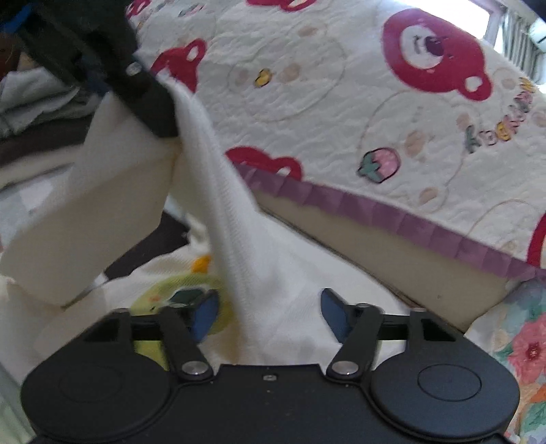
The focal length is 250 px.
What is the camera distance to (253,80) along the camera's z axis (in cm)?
45.9

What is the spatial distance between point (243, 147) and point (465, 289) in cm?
54.7

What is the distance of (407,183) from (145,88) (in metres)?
0.427

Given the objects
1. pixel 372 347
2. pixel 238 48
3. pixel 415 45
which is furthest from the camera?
pixel 238 48

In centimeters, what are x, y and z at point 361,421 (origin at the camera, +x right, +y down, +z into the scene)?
(1.9, 3.8, 3.8)

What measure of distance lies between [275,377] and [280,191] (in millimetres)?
468

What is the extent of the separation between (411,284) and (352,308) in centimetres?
43.5

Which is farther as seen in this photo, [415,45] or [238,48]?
[238,48]

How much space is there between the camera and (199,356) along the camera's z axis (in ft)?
0.195

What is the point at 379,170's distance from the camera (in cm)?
40.8

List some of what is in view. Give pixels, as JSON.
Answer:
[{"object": "cloth", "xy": [218, 191]}]

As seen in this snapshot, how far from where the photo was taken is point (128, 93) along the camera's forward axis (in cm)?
8.1

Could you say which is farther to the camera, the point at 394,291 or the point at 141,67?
the point at 394,291

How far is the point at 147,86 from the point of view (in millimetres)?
82

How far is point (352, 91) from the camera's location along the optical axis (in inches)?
15.20

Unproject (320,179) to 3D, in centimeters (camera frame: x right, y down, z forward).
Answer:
(9.8, -10.2, 46.2)

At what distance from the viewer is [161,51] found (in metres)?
0.526

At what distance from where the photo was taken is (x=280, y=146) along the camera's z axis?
47.7cm
